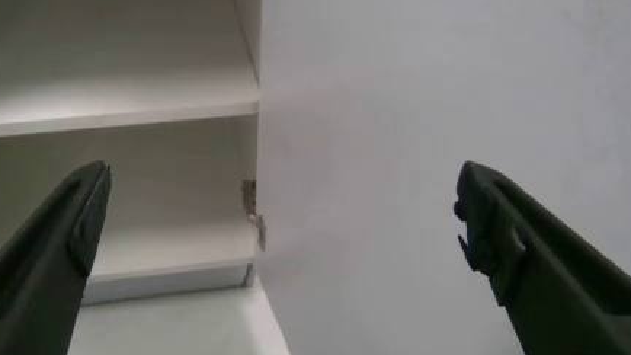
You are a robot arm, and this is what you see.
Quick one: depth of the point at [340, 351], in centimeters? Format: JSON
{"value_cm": 44.3}

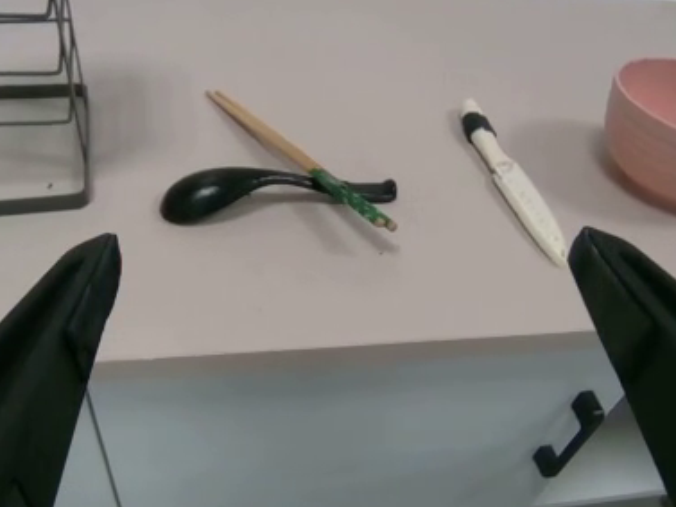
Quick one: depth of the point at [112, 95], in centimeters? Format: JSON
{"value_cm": 49.1}

